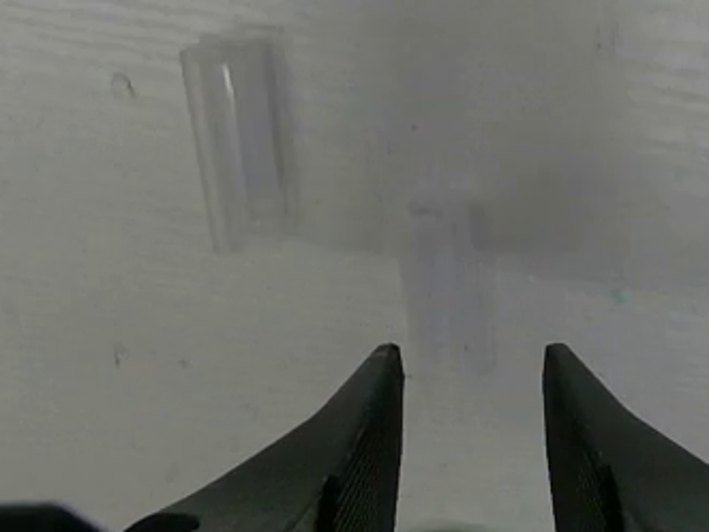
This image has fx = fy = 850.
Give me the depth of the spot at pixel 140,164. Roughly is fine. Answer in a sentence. The depth of the spot at pixel 140,164 is 17cm.
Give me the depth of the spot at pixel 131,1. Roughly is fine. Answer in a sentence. The depth of the spot at pixel 131,1 is 15cm.
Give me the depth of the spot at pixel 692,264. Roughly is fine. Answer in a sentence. The depth of the spot at pixel 692,264 is 16cm.
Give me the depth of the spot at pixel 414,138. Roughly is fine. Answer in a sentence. The depth of the spot at pixel 414,138 is 16cm.
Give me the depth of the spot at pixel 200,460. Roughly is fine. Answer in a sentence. The depth of the spot at pixel 200,460 is 22cm.
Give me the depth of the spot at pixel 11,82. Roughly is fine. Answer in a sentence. The depth of the spot at pixel 11,82 is 17cm.
